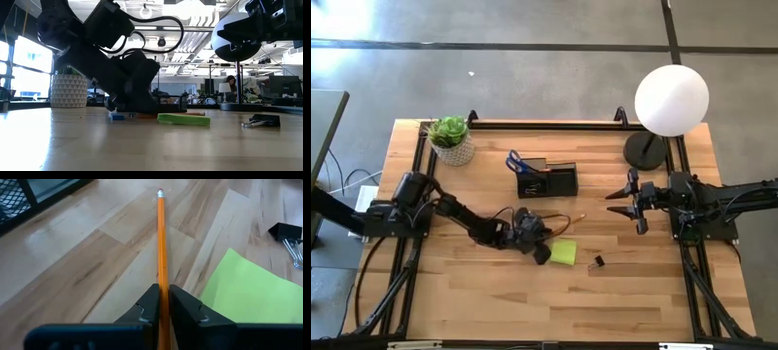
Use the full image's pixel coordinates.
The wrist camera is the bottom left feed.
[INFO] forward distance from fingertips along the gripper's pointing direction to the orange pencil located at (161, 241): 0.013 meters
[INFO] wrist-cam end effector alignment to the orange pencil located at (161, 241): 0.004 meters left, 0.034 meters up
